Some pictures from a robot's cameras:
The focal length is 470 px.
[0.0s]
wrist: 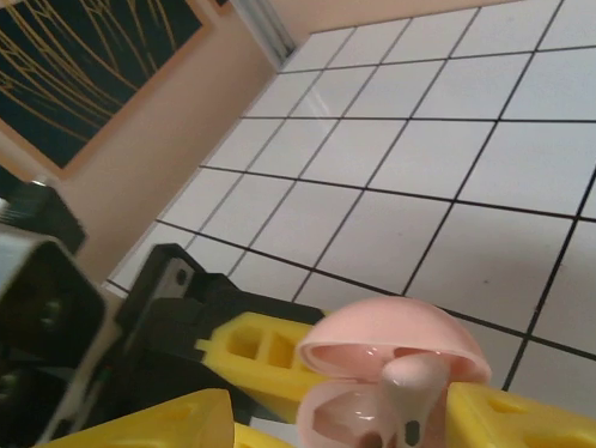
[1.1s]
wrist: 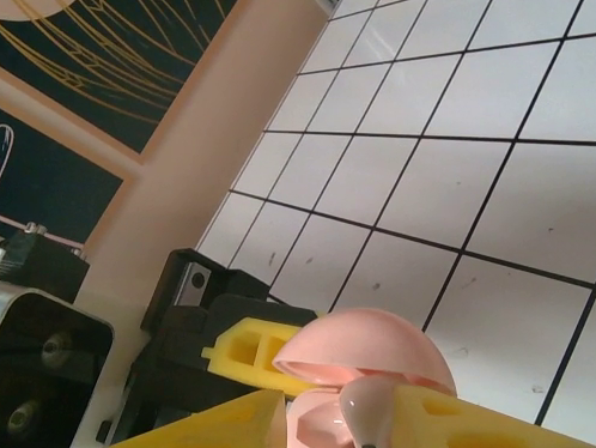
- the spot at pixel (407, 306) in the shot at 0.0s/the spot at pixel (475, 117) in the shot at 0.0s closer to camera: the spot at pixel (407, 306) in the shot at 0.0s
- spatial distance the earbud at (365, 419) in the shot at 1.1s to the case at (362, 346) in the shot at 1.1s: 16mm
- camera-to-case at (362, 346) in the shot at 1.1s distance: 109mm
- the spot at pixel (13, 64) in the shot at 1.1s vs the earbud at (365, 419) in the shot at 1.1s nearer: the earbud at (365, 419) in the shot at 1.1s
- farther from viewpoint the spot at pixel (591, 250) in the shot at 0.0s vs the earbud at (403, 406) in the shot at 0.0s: the spot at pixel (591, 250) in the shot at 0.0s
